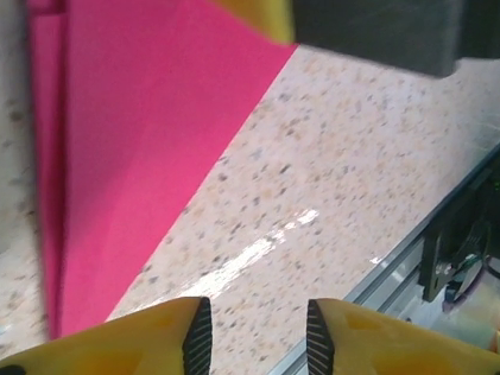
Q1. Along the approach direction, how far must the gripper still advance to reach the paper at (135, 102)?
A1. around 4.2 cm

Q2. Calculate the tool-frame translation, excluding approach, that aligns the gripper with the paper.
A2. 3.2 cm to the left, 3.0 cm up

